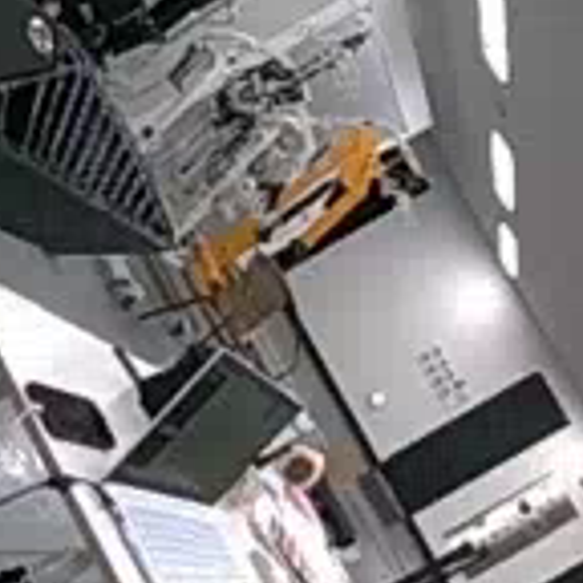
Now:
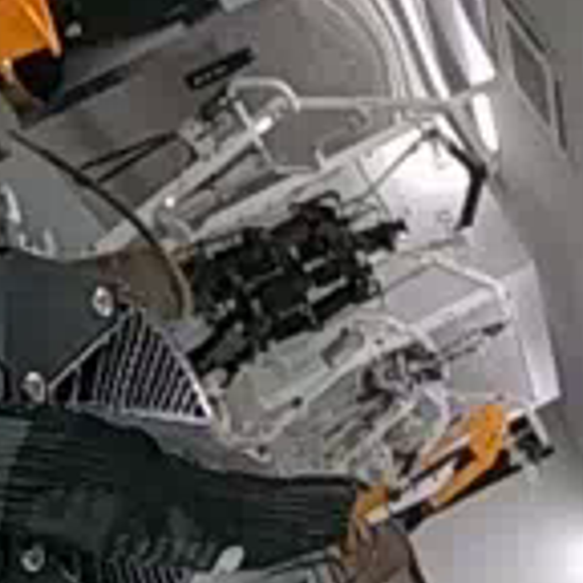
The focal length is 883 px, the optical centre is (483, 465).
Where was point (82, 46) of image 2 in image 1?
out of view
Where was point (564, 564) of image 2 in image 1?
[443, 303]
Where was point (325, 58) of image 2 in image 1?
out of view
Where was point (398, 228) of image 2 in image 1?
out of view
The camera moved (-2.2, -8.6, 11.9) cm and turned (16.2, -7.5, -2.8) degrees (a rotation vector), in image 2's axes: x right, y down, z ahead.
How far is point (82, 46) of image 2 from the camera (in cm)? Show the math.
Match in image 1: out of view, so can't triangulate
Depth by eye ≈ 452.0 cm
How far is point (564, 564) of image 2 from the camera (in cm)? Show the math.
Match in image 1: (443, 303)
Lens distortion: small
Corrected for the turn = (443, 303) rotated by (-16.2, 7.5, 2.8) degrees = (561, 556)
Disparity in y = 556 - 564 = -8 px, too small to triangulate
Depth by eye ≈ 905.5 cm
